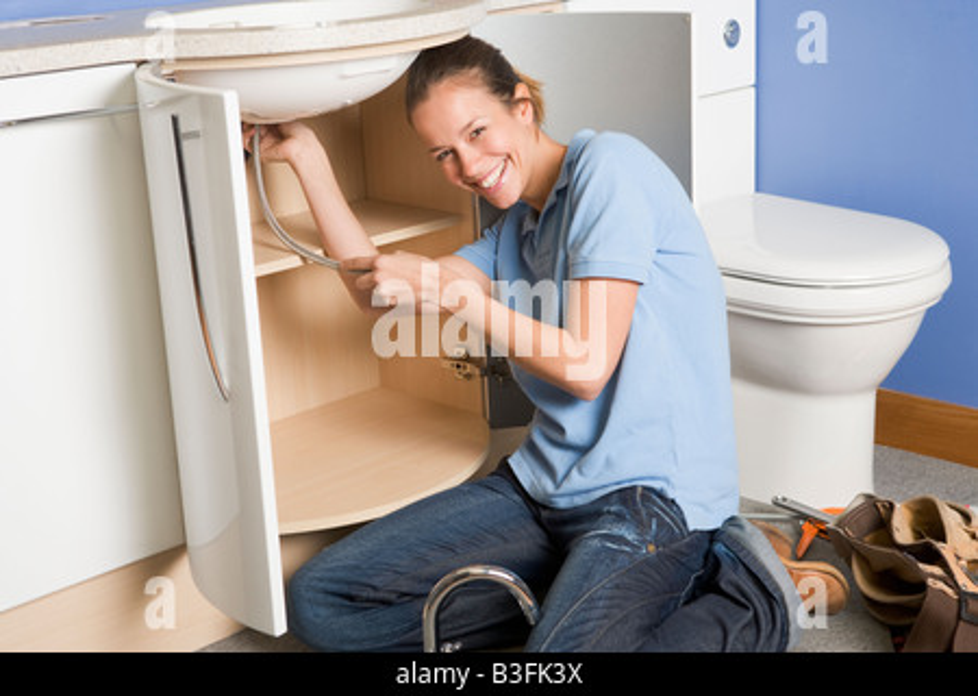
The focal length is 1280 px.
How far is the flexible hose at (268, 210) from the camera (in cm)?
153.5
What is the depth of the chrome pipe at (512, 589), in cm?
130.9
